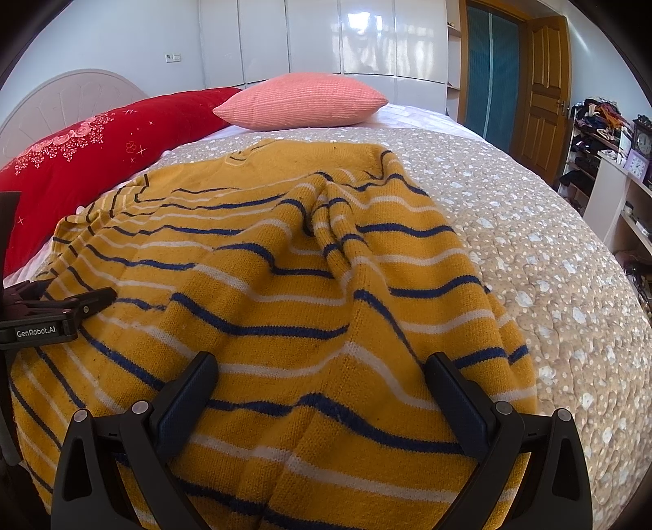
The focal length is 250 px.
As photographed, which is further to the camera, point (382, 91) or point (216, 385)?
point (382, 91)

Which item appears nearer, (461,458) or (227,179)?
(461,458)

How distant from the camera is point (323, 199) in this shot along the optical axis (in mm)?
156

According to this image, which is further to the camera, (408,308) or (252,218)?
(252,218)

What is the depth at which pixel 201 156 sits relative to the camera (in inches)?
16.47

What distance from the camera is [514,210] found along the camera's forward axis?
21.5 cm

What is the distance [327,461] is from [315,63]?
2.207 metres

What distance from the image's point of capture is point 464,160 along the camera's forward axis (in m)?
0.329

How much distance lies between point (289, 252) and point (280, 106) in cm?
50.6

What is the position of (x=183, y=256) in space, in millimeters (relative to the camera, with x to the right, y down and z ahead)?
(-98, -16, 160)

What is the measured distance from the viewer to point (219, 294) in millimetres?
112

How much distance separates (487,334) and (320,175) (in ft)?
0.481

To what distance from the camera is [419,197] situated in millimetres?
156

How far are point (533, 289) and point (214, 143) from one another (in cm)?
57.9

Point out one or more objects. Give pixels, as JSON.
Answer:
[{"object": "bed", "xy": [550, 252]}]

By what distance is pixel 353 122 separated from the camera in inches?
20.33

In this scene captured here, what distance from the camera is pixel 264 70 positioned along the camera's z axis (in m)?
1.497

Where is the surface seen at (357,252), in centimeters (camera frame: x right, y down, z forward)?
(1.7, -1.3, 11.7)
